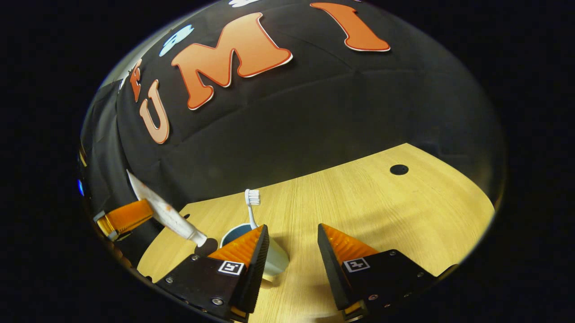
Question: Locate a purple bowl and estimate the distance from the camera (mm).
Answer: Can't see any purple bowl

Question: I need to know: is the cup over 400 mm from the camera?
Answer: No

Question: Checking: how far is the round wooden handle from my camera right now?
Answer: Not in view

